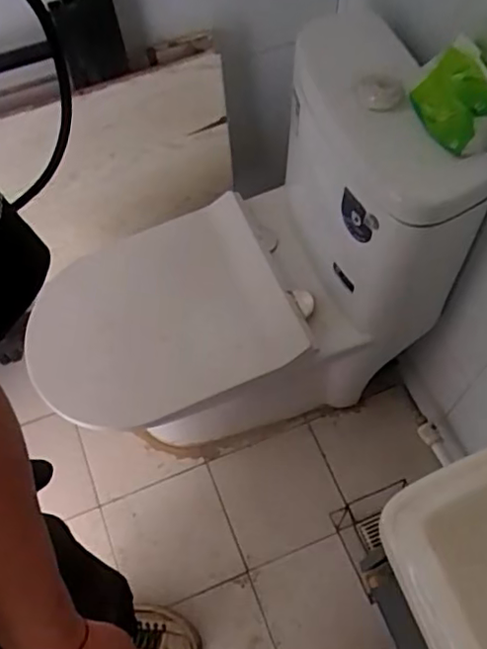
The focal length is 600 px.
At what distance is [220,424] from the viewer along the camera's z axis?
1.33 m

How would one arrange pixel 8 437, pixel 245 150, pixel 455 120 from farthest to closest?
pixel 245 150 → pixel 455 120 → pixel 8 437

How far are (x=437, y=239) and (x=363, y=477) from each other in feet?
2.26

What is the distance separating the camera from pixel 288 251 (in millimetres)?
1103

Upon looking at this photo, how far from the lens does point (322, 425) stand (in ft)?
4.55

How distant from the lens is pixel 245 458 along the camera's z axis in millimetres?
1371

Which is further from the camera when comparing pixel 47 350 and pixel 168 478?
pixel 168 478

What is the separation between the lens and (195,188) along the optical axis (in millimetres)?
1173

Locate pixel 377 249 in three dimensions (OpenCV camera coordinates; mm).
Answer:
(192, -107, 857)

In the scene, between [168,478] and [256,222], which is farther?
[168,478]

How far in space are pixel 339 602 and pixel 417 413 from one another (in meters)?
0.42

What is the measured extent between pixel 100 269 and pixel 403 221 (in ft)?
1.77

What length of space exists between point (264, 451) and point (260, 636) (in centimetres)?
38.2

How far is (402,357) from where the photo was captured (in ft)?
4.09

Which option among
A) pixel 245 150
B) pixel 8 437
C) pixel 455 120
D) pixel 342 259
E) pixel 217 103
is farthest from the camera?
pixel 245 150

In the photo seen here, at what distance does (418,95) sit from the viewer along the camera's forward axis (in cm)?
77.4

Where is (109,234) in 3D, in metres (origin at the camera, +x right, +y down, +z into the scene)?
(-0.266, -0.177, 1.196)

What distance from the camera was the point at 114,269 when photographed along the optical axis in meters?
1.06

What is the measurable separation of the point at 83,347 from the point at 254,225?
1.274ft

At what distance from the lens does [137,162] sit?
1.09m

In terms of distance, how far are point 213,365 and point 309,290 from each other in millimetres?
231

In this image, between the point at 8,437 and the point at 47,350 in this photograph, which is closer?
the point at 8,437

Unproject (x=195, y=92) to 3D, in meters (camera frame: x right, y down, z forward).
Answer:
(-0.081, -0.388, 1.015)
